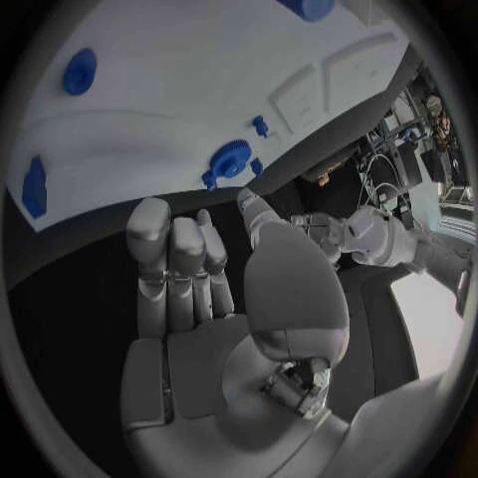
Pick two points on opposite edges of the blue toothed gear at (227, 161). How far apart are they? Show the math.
Physical size: about 7.6 cm
Edges: (202, 179), (249, 147)
Size in pixels = sqrt((249 - 202)^2 + (179 - 147)^2) = 57 px
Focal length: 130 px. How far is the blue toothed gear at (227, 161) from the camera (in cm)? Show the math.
Depth = focal length * physical size / size in pixels = 130 * 7.6 / 57 = 17.3 cm
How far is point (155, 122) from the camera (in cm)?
7.6
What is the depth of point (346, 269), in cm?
221.4
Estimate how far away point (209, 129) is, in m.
0.11
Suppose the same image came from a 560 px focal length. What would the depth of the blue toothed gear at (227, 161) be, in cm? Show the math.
Depth = focal length * physical size / size in pixels = 560 * 7.6 / 57 = 74.7 cm
